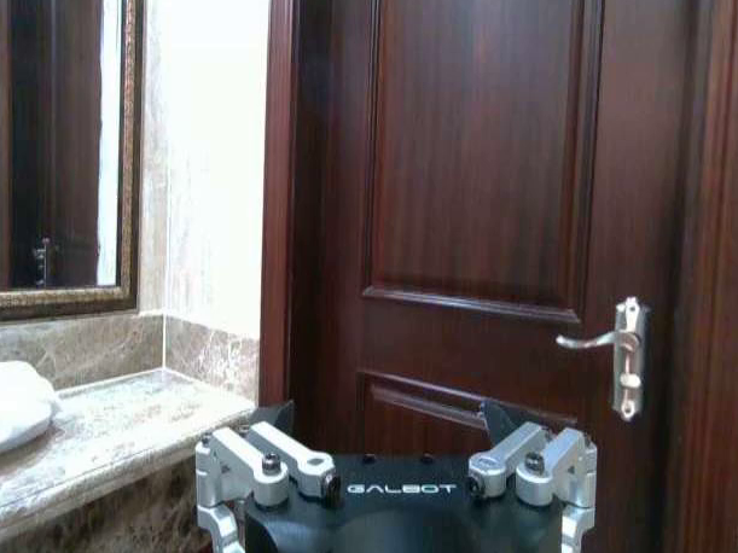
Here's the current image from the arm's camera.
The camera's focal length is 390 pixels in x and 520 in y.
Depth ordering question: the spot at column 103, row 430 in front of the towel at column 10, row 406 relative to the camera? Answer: Nope
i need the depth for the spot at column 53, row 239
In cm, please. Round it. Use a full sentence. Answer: Along the camera's viewing axis, the spot at column 53, row 239 is 159 cm out.
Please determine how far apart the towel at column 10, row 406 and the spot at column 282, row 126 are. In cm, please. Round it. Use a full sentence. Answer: The towel at column 10, row 406 and the spot at column 282, row 126 sit about 58 cm from each other.
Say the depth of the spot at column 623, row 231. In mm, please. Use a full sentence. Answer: From the lens, the spot at column 623, row 231 is about 621 mm away.
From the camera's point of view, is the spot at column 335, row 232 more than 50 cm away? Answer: Yep
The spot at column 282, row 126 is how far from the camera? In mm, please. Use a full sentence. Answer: The distance between the lens and the spot at column 282, row 126 is 836 mm.
